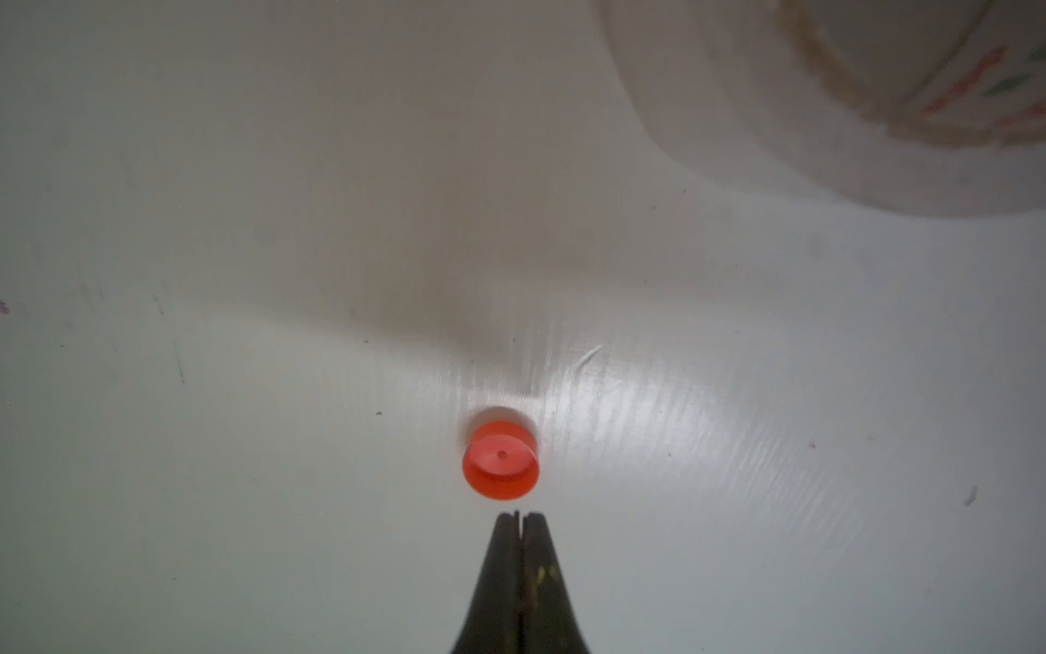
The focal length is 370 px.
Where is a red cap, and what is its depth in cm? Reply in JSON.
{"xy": [499, 466], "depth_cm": 13.0}
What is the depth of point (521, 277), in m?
0.11
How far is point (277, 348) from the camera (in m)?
0.12
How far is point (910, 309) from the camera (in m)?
0.10
